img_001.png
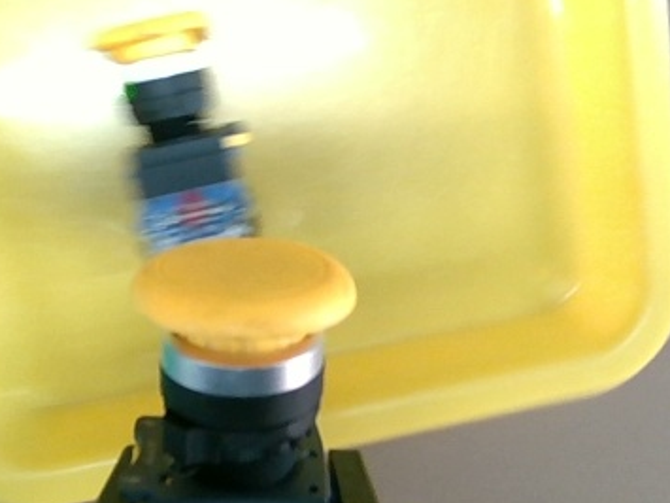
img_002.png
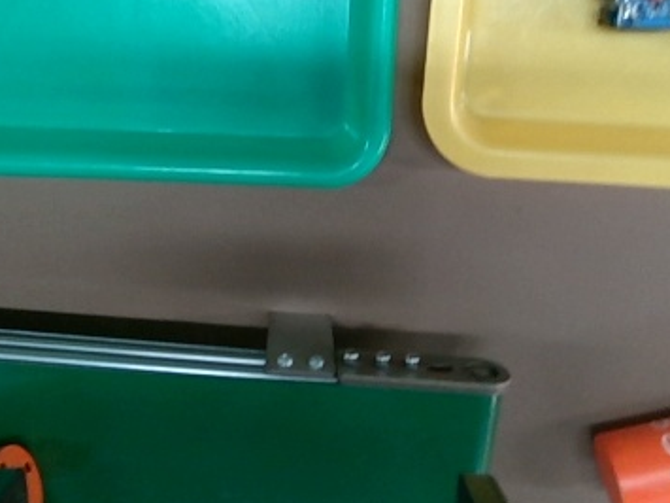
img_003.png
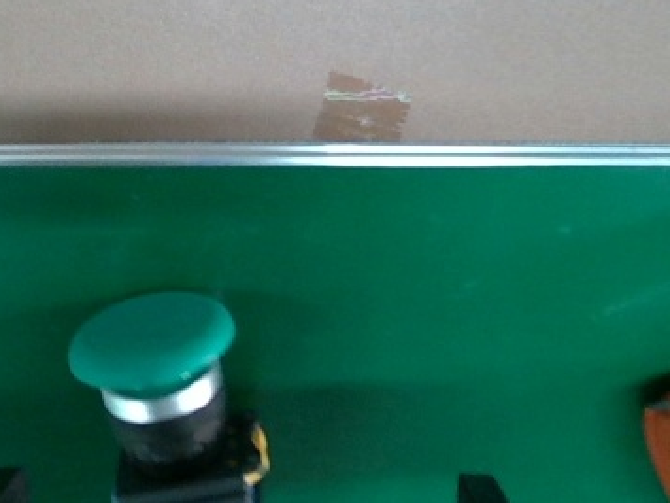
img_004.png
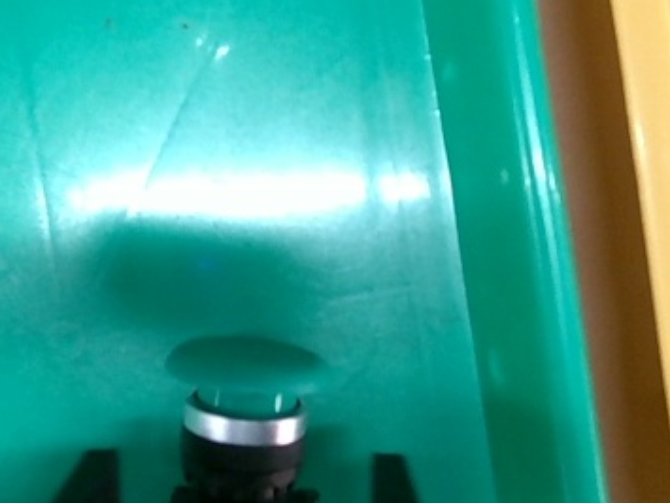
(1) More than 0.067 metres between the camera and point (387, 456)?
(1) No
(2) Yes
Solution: (2) Yes
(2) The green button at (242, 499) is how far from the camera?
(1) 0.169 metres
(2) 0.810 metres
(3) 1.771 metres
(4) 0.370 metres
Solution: (1) 0.169 metres
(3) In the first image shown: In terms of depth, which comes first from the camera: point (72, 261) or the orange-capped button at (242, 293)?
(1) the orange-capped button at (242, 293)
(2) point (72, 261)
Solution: (1) the orange-capped button at (242, 293)
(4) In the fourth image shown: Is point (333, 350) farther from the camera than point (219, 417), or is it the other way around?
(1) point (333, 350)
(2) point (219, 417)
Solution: (1) point (333, 350)
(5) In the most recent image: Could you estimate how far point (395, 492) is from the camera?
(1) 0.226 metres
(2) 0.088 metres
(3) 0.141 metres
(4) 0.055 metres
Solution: (3) 0.141 metres
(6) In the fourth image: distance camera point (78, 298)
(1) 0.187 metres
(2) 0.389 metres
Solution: (1) 0.187 metres
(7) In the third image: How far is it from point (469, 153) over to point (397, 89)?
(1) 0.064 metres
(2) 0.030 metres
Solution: (1) 0.064 metres
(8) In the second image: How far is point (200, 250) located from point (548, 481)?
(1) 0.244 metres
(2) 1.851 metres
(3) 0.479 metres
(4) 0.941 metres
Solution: (1) 0.244 metres
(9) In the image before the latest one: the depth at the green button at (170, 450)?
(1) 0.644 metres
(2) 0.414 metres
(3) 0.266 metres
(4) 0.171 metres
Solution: (4) 0.171 metres
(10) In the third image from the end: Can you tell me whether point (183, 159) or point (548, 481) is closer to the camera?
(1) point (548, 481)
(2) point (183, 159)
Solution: (2) point (183, 159)
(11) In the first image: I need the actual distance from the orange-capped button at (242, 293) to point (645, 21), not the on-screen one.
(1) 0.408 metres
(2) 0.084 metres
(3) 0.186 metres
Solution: (3) 0.186 metres
